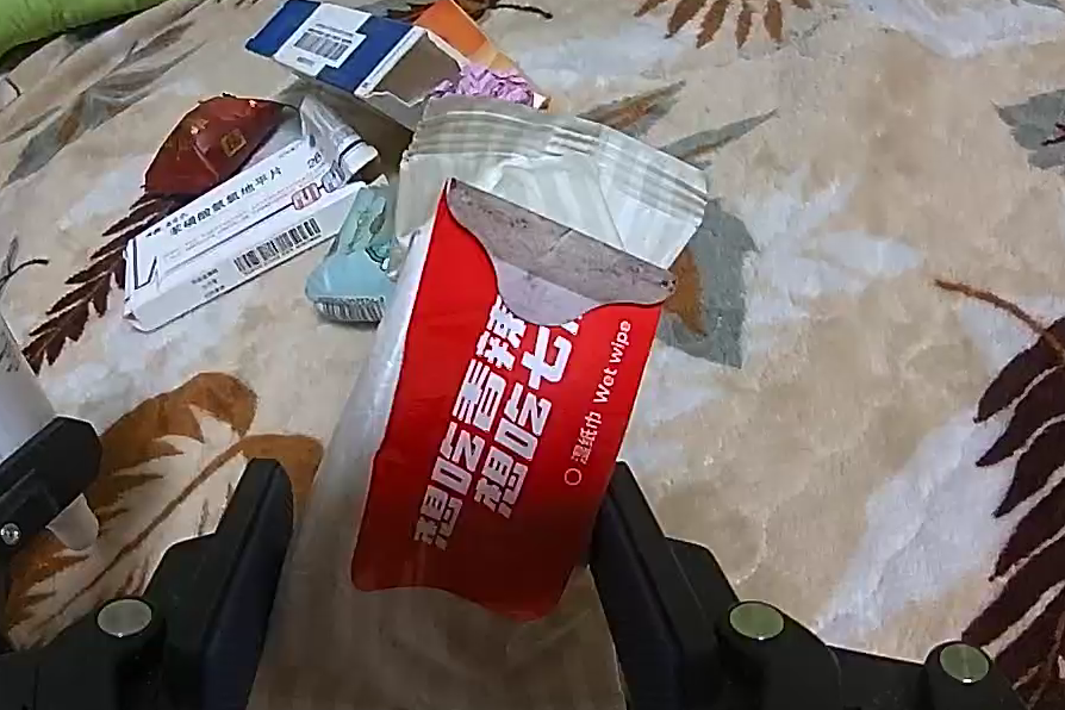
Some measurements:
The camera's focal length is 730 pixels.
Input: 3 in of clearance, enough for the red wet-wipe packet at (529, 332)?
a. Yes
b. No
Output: a
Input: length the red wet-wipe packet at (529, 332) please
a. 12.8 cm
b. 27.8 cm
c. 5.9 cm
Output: c
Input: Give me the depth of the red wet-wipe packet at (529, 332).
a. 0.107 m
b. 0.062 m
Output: a
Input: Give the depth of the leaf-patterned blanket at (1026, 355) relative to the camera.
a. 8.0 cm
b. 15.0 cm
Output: b
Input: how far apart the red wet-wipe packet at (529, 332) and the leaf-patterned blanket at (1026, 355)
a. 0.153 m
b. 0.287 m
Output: a
